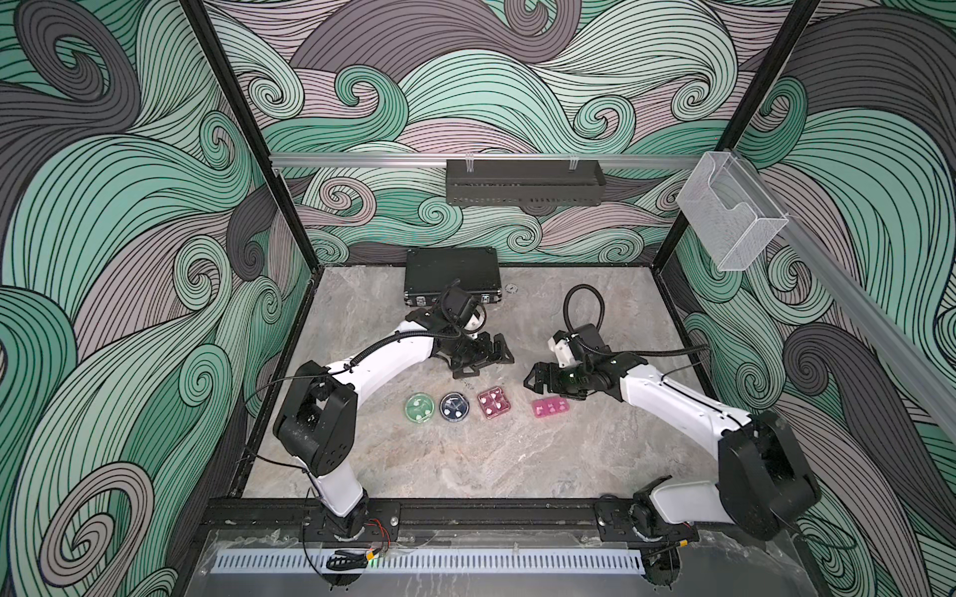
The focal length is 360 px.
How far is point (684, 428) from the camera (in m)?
0.51
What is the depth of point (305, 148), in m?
0.97
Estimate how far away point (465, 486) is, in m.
0.80
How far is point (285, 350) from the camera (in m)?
1.08
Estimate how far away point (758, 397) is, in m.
0.86
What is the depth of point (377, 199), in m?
1.09
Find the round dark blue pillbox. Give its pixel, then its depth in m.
(453, 407), 0.904 m
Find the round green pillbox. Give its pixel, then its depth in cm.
(419, 407), 90.3 cm
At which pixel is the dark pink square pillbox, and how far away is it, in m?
(493, 402), 0.911 m
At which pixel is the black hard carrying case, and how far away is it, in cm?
(472, 272), 115.4 cm
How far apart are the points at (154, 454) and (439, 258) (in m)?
0.83
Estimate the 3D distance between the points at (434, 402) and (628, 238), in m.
0.83
